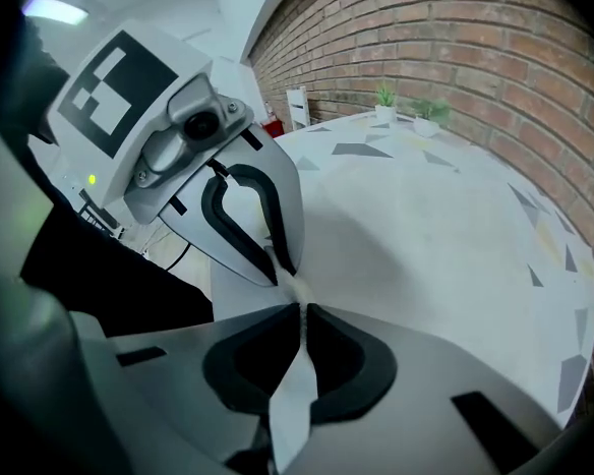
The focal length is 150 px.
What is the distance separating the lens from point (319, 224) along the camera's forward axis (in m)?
0.173

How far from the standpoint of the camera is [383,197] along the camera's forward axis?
0.567 feet

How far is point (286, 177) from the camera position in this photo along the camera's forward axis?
115 mm

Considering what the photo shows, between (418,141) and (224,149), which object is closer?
(224,149)

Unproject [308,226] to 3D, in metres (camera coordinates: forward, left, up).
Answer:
(0.175, -0.013, 0.013)

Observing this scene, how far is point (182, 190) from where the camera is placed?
0.335 feet

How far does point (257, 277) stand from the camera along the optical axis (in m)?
0.125

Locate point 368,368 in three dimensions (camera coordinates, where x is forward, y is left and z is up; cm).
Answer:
(3.3, -1.9, -3.7)

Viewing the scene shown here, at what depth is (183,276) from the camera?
3.808ft

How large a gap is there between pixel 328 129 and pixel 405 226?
1.202ft

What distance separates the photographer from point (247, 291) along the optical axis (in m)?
0.144

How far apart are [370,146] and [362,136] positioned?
0.205ft

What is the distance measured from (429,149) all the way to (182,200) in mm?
402

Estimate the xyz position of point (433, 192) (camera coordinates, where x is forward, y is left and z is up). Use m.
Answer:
(0.157, -0.182, 0.059)

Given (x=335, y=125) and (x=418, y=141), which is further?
(x=335, y=125)

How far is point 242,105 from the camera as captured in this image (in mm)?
89

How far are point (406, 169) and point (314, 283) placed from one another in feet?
0.734

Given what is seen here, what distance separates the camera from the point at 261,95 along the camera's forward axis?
1.611m

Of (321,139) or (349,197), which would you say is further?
(321,139)

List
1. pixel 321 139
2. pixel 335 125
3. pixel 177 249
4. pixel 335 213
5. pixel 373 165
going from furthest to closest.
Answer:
pixel 177 249
pixel 335 125
pixel 321 139
pixel 373 165
pixel 335 213

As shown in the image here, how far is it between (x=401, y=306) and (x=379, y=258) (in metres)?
0.046

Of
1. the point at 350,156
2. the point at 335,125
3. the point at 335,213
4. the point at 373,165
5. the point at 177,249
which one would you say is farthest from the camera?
the point at 177,249

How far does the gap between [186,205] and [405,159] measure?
31.5 centimetres
